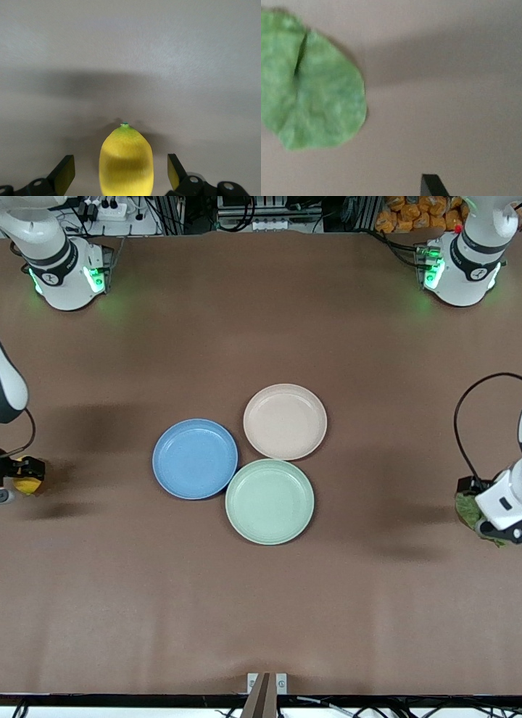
The photo places the lettuce near x=298, y=79 at a depth of 26.7 cm.
The range from the camera to the surface at x=277, y=108 is 27.3 cm.
From where the picture was taken, the surface at x=443, y=9 is about 25.6 cm away.
The lettuce near x=298, y=79 and the surface at x=486, y=27 sit about 15.3 cm from each other.
The distance from the camera to the surface at x=344, y=172 is 31.1 cm.
The scene depth at the surface at x=486, y=27 is 26.4 cm.
The scene depth at the surface at x=419, y=45 is 26.7 cm.
